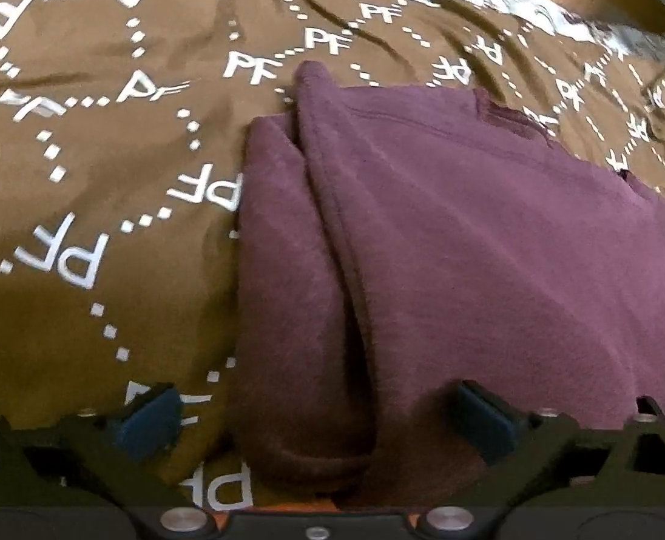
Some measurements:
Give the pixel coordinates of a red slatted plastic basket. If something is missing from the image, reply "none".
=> none
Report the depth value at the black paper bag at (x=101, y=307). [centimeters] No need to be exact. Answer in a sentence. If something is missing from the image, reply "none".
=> none
